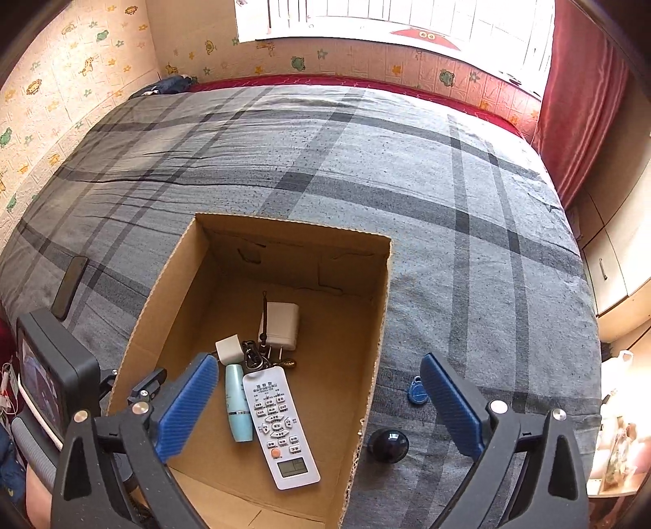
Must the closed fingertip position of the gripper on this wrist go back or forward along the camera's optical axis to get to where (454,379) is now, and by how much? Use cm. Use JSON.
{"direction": "back", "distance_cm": 4.5}

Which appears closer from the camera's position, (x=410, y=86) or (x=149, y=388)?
(x=149, y=388)

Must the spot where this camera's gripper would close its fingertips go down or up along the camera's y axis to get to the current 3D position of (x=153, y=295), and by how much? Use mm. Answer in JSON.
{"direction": "up", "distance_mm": 24}

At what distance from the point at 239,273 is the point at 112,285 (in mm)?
262

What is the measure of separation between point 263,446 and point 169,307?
0.565 feet

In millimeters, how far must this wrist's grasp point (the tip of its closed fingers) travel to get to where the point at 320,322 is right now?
173

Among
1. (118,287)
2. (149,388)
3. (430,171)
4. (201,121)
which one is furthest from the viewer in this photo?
(201,121)

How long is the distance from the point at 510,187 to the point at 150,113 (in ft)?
4.271

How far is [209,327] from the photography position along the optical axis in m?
0.300

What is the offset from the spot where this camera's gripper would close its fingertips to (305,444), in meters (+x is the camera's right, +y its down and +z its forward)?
(-0.016, 0.126, 0.086)

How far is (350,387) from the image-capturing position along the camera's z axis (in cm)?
26.1

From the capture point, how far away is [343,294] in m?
0.319

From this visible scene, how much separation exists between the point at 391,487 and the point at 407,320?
0.674ft

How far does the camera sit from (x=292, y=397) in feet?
0.844

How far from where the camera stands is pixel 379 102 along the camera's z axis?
1.942 feet

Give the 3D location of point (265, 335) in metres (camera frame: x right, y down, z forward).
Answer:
(-0.059, 0.057, 0.263)

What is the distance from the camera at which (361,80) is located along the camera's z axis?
0.840 m

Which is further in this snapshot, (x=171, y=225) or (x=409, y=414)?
(x=171, y=225)

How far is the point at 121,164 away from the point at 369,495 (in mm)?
1000

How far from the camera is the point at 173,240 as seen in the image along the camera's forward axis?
0.380 m

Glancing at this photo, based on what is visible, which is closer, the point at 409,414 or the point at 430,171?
the point at 409,414

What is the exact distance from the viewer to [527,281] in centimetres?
32.0

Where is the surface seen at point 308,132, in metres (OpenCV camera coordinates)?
(-0.030, -0.359, 0.525)

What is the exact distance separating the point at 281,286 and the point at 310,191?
19.1 centimetres

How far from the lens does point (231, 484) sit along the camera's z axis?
202 mm

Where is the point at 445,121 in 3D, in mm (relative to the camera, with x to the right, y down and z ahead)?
(365, -474, 556)

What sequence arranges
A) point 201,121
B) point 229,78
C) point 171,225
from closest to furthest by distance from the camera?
1. point 171,225
2. point 201,121
3. point 229,78
